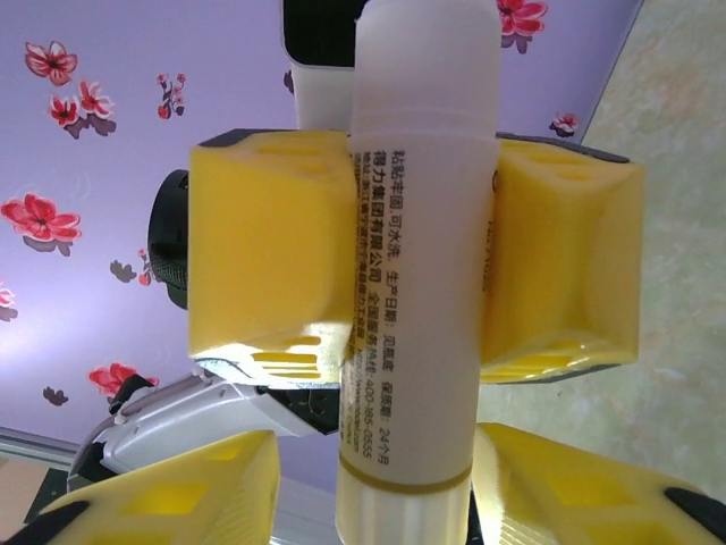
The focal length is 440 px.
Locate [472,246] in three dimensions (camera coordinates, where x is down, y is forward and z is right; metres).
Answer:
(-0.004, 0.064, 0.015)

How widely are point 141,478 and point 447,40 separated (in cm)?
8.1

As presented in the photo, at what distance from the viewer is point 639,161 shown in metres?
0.477

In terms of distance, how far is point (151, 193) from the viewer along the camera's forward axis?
0.684 meters

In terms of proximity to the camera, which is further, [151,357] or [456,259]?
[151,357]

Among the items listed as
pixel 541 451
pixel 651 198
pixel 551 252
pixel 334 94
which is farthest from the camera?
pixel 651 198

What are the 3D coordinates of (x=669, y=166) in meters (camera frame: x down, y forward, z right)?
(-0.106, 0.432, 0.300)

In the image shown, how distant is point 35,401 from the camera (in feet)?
2.542

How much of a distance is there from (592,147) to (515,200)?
601mm

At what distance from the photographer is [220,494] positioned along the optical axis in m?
0.065

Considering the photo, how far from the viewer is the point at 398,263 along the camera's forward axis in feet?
0.205

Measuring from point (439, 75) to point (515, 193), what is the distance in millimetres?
19

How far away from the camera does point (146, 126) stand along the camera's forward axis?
65.6cm

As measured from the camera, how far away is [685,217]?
395 mm

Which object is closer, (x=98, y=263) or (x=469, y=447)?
(x=469, y=447)

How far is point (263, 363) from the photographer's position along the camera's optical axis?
7.3 centimetres

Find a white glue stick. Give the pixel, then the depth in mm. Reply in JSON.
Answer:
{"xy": [414, 307], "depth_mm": 63}
